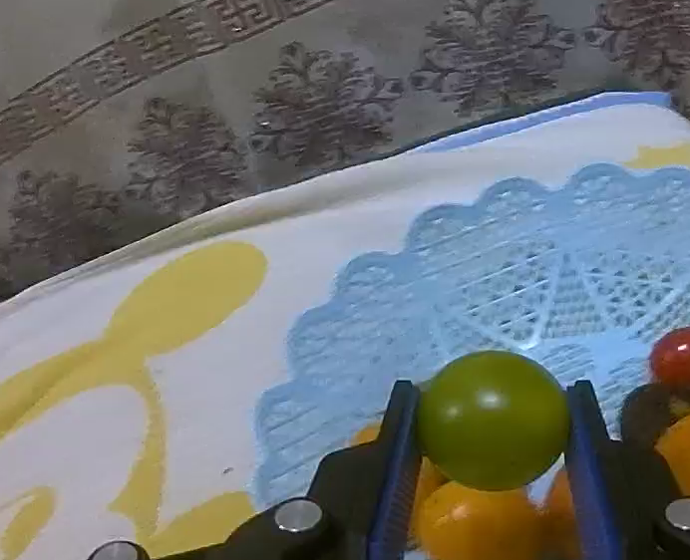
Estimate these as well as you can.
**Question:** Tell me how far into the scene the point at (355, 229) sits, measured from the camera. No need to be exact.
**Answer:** 42 cm

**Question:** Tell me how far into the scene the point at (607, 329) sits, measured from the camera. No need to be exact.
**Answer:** 25 cm

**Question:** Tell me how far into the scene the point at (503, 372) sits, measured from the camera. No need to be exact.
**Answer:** 11 cm

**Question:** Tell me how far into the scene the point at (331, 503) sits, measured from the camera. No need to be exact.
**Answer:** 9 cm

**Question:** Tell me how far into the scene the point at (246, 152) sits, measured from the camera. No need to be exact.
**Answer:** 58 cm

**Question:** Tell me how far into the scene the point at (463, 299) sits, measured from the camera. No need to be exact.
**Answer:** 28 cm

